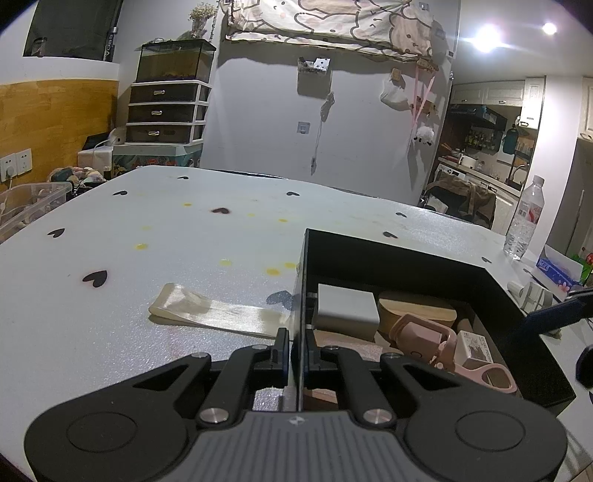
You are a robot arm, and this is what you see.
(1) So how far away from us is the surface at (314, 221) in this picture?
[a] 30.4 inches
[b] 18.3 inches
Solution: b
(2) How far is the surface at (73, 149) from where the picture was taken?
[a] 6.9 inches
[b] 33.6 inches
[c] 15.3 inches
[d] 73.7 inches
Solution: b
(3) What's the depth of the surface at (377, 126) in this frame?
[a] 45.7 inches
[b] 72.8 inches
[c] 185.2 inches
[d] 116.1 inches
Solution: a
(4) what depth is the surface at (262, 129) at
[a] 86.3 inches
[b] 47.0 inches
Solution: b
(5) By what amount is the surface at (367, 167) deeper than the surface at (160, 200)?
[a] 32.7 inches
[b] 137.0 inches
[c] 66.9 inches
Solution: a
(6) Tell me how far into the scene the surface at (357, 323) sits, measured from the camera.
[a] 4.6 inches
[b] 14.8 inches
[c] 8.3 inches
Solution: c
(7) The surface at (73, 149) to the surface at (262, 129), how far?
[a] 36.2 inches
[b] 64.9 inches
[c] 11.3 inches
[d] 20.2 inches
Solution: a
